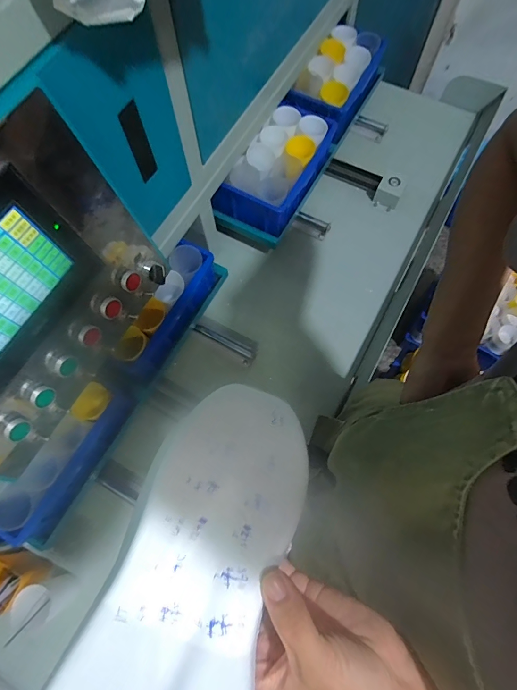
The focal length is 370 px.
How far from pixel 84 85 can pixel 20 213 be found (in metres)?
0.145

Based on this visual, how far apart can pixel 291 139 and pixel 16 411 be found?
0.699 metres

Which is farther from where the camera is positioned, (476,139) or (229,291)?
(476,139)

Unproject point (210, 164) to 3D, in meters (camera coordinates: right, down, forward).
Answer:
(-0.084, -0.317, 0.644)

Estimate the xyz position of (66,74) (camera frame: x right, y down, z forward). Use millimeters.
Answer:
(-178, -250, 338)

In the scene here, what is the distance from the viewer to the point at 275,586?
0.701 ft

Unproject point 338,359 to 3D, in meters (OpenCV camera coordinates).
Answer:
(0.174, 0.032, 0.795)

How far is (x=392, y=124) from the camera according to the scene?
39.84 inches

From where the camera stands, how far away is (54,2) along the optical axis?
29.7 cm

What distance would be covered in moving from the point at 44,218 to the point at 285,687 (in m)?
0.422

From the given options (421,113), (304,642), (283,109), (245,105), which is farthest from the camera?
(421,113)

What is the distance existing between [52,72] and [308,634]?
472mm

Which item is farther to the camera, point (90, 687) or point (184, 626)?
point (184, 626)

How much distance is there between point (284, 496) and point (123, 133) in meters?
0.445

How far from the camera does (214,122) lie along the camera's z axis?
60.8cm

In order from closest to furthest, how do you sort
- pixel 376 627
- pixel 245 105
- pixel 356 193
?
pixel 376 627 < pixel 245 105 < pixel 356 193

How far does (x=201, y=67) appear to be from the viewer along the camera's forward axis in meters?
0.510

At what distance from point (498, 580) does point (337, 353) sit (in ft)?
2.032

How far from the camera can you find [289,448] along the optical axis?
0.256 m

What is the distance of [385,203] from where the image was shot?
892 mm

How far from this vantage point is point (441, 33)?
1.129 metres

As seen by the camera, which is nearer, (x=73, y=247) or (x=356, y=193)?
(x=73, y=247)

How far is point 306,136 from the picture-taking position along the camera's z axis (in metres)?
0.768
